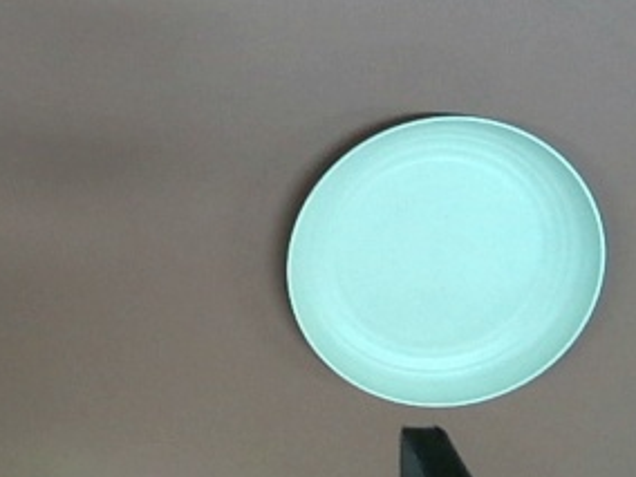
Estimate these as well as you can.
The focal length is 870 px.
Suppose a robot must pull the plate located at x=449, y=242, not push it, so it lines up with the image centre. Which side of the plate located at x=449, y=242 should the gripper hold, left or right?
left
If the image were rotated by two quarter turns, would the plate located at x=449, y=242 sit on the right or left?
left
